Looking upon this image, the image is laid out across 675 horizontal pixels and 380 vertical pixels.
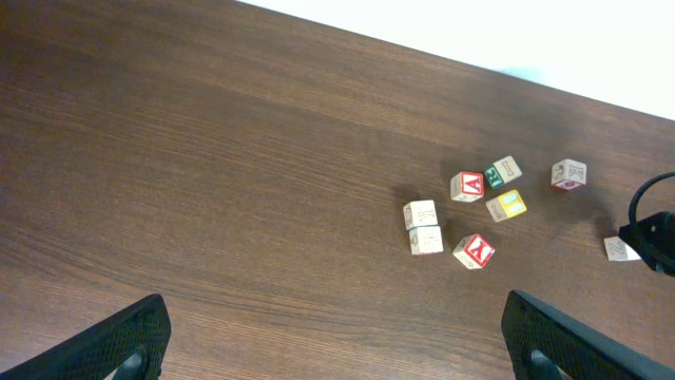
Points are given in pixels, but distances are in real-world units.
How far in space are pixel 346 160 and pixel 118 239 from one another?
11.30 inches

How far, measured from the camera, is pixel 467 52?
509 mm

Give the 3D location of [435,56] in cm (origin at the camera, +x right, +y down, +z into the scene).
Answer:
(14.8, -20.6, 52.4)

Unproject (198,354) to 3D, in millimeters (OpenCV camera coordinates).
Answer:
(-151, 177, 368)

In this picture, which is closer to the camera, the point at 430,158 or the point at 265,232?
the point at 265,232

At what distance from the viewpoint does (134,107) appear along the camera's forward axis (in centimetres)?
43.8

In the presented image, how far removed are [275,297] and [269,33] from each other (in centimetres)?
36.8

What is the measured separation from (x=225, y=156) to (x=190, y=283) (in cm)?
15.8

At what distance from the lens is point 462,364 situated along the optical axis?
401mm

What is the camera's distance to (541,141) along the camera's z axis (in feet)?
1.659

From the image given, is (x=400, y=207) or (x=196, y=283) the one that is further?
(x=400, y=207)

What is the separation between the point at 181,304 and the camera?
38.0cm

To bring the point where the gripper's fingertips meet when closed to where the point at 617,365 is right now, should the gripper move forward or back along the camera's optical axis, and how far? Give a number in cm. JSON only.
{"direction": "back", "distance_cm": 3.6}

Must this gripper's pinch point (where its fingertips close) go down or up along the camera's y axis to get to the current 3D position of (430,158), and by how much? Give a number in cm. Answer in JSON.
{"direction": "up", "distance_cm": 7.7}

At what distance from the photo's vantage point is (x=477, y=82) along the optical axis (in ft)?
1.708

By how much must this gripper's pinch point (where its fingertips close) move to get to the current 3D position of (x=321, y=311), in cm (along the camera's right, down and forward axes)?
(-1.9, 10.7, 30.2)

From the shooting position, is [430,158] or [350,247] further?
[430,158]

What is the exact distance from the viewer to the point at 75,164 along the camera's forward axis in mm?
407

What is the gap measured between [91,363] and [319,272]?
0.351 meters

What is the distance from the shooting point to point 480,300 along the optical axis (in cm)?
42.5

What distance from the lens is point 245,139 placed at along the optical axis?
1.460 feet

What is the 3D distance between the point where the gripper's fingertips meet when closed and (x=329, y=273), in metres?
0.322

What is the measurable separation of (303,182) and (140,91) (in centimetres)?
24.5

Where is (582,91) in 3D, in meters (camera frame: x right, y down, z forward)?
(0.384, -0.156, 0.533)

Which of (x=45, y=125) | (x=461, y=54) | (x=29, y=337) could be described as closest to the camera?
(x=29, y=337)

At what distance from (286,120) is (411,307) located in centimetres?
28.7

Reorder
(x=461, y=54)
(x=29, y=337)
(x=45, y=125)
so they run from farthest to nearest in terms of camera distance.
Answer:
(x=461, y=54) > (x=45, y=125) > (x=29, y=337)
